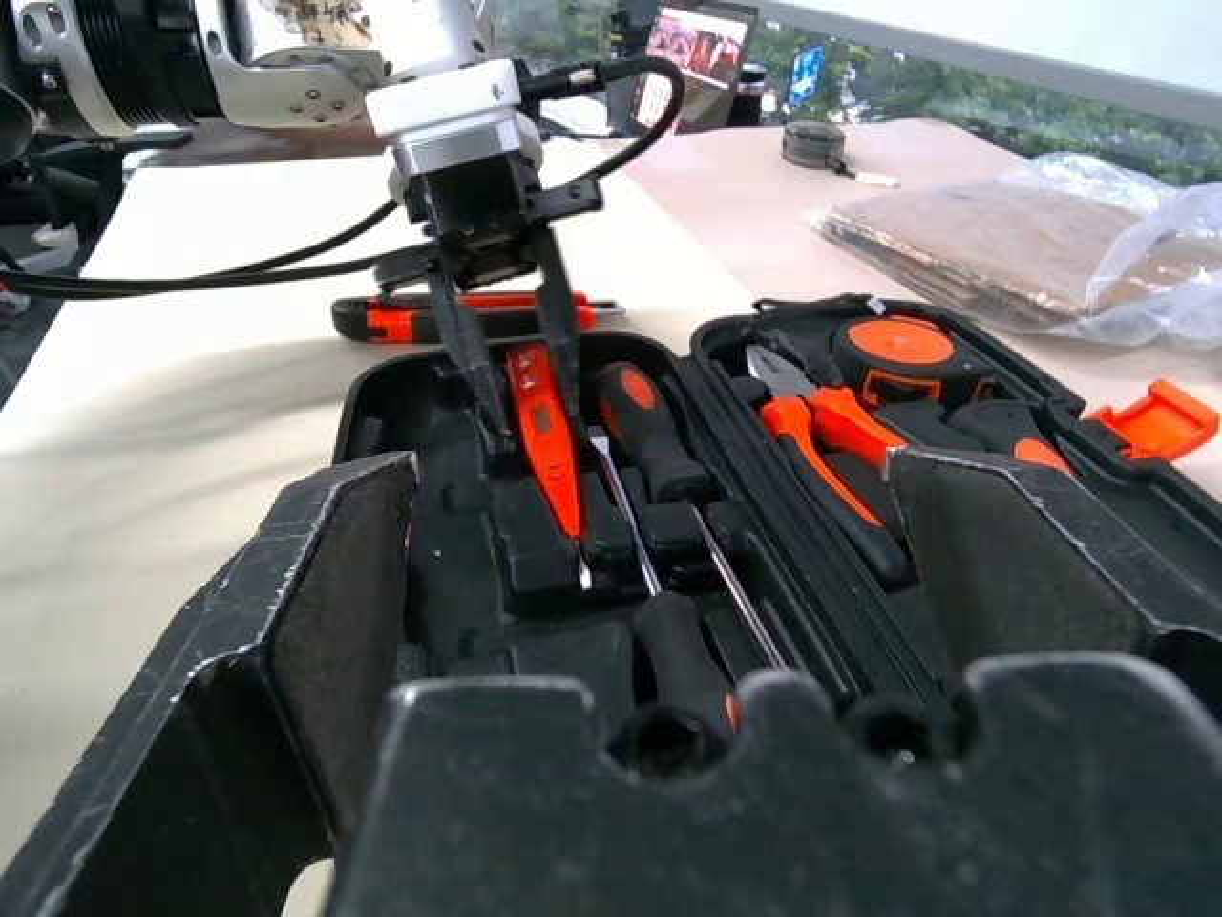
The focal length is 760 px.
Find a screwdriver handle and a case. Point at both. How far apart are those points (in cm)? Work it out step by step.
Screwdriver handle: pixel (638, 419), depth ≈ 30.1 cm
Case: pixel (1072, 692), depth ≈ 4.8 cm
Gap in the image plane ≈ 3.3 cm
Depth gap = 30.1 - 4.8 = 25.3 cm
Total distance = √(gap in the image plane² + depth gap²) = √(3.3² + 25.3²) = 25.5 cm
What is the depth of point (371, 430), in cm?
29.7
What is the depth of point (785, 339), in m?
0.35
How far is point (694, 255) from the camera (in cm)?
51.6
